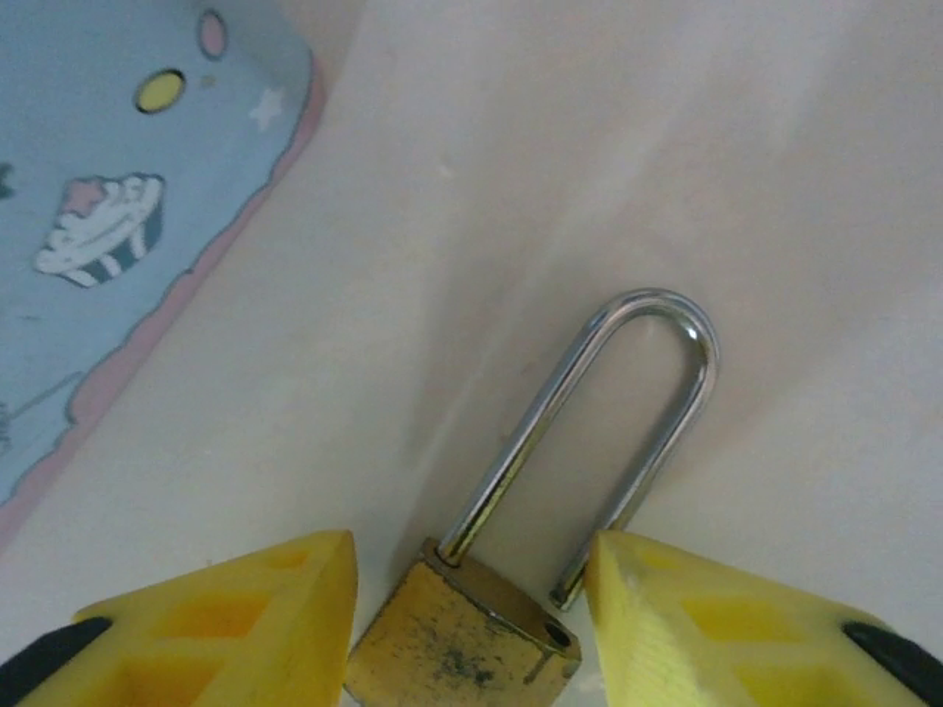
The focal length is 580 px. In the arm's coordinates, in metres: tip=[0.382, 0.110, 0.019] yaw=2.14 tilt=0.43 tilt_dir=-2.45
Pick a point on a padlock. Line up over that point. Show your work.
Padlock: at (469, 651)
Spot straight below the gripper: (478, 550)
Offset right in the picture ≈ -0.001 m
Offset up in the picture ≈ -0.015 m
Picture right, in the arm's axes = (cos(yaw), sin(yaw)) = (cos(2.14), sin(2.14)) = (-0.539, 0.842)
Picture up, in the arm's axes = (-sin(yaw), cos(yaw)) = (-0.842, -0.539)
Move = offset right · picture right + offset up · picture up = -0.001 · (-0.539, 0.842) + (-0.015) · (-0.842, -0.539) = (0.013, 0.007) m
Target = tip + move = (0.382, 0.110) + (0.013, 0.007) = (0.395, 0.117) m
Length of the move = √(0.013² + 0.007²) = 0.015 m
Already lined up (within 0.02 m)? 0.015 < 0.02, so yes
